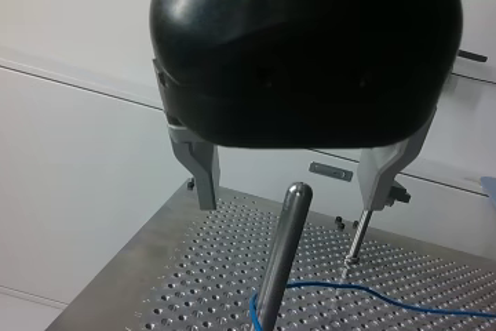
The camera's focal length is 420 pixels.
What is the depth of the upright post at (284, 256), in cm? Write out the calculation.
Physical size ~ 1.1 cm
Endpoints: (270, 253), (293, 259)
Size in pixels = sqrt((293 - 270)**2 + (259 - 253)**2) = 24 px
Distance = focal length * physical size / size in pixels = 420 * 1.1 / 24 = 19.3 cm
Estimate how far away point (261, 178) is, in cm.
110.3
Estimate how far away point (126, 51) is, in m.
1.121
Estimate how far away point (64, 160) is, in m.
1.138
